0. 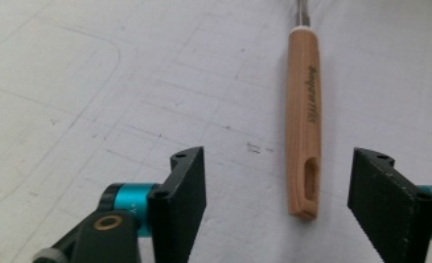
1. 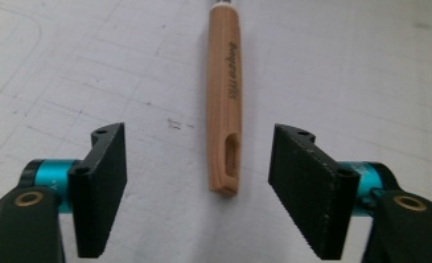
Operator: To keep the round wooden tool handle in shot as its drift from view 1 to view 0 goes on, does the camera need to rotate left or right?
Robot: Right
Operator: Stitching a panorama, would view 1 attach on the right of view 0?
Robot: Yes
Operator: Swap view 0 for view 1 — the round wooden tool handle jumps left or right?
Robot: Left
